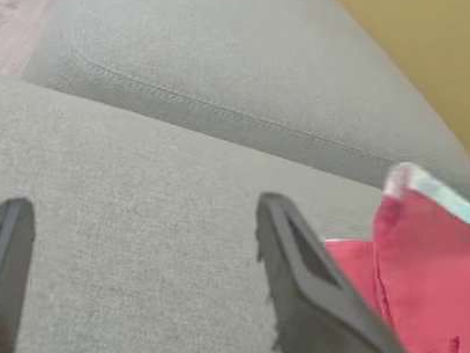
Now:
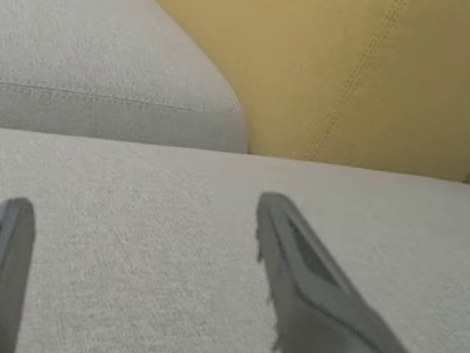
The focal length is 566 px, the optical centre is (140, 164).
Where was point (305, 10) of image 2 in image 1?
out of view
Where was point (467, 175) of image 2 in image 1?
out of view
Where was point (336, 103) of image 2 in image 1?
out of view
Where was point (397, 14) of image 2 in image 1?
out of view
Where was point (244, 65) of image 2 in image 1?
out of view
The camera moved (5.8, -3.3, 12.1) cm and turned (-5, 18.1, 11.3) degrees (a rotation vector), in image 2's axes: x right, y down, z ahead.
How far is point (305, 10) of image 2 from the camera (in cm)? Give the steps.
In image 1: out of view, so can't triangulate
Estimated depth ≈ 63.0 cm
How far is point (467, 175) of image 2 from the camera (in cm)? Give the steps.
In image 1: out of view, so can't triangulate
Estimated depth ≈ 73.9 cm
